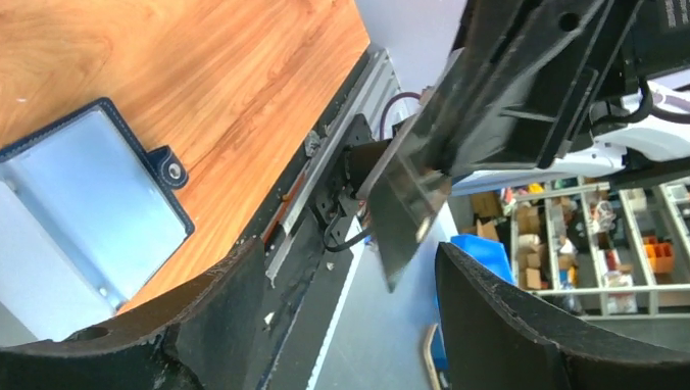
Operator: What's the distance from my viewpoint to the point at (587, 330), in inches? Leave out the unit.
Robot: 3.0
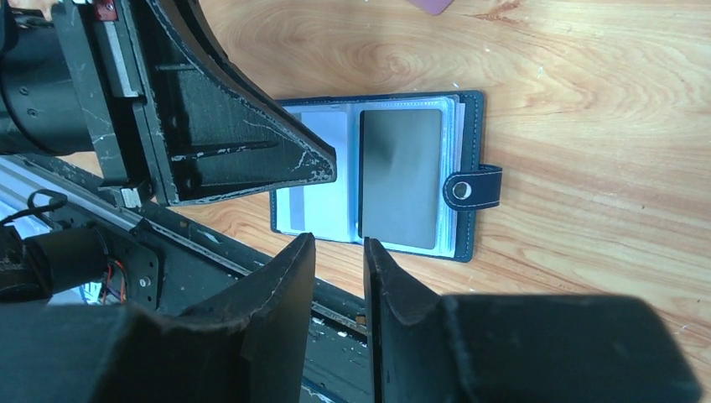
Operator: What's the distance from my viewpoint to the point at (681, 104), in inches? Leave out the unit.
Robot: 6.8
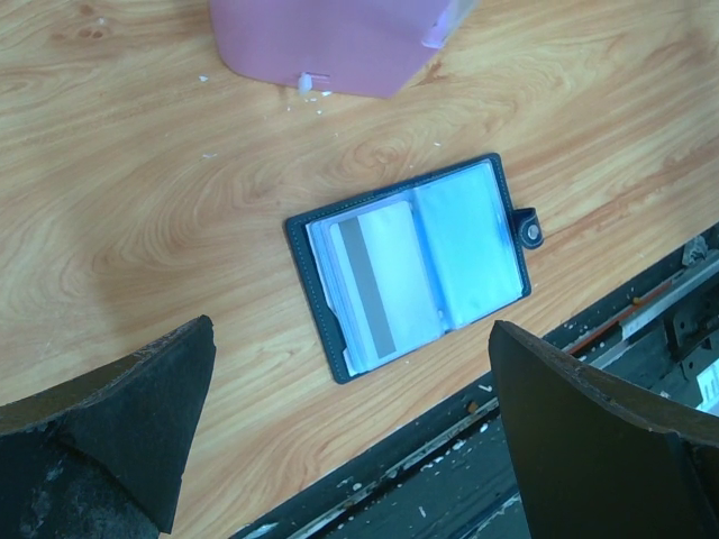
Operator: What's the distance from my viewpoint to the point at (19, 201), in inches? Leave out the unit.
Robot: 8.7
